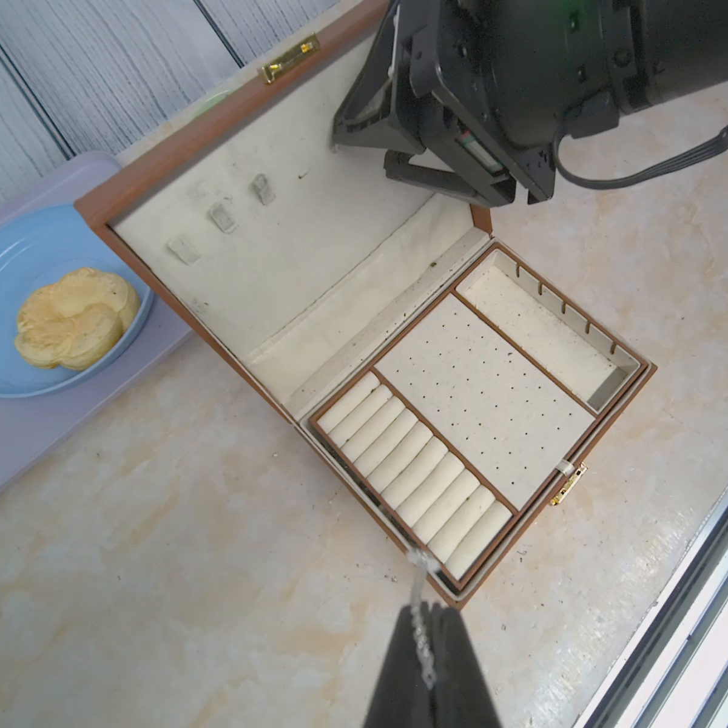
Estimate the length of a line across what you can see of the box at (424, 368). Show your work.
Actual span ≈ 28.2 cm
Edges: (226, 99), (535, 518)
Apparent span = √((535 − 226)² + (518 − 99)²) = 521 px
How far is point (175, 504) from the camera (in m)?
0.33
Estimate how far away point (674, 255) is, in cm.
41.2
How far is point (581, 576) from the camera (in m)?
0.32
